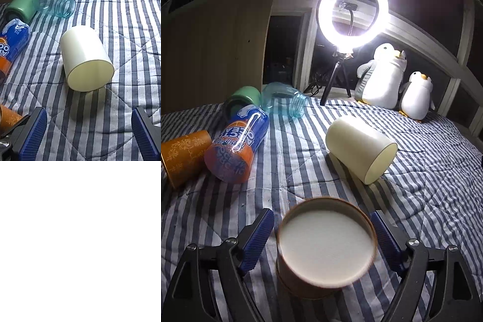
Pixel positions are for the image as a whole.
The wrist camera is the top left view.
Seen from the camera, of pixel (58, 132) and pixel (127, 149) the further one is pixel (58, 132).
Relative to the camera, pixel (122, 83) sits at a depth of 0.30 m.
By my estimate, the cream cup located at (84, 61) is 0.24 m from the camera.
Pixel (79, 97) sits 0.30 m from the camera.
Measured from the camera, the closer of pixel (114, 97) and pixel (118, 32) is pixel (114, 97).
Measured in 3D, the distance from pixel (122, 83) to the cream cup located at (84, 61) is 0.09 m.
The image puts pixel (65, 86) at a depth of 0.32 m.
